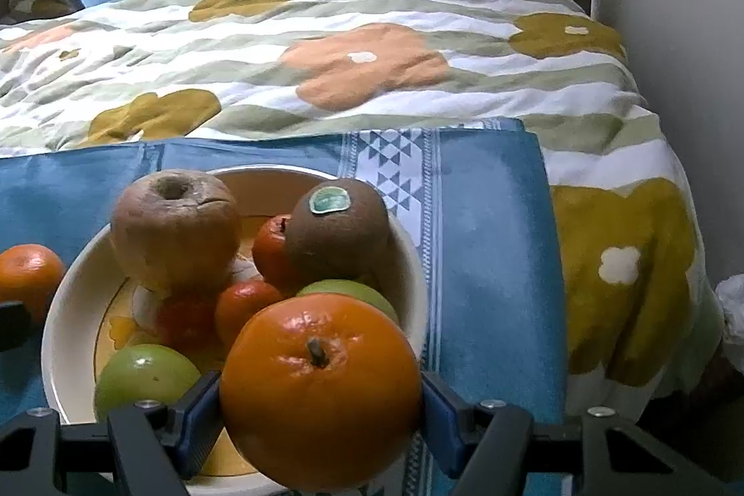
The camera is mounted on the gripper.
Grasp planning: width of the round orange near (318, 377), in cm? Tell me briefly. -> Approximately 5.0 cm.
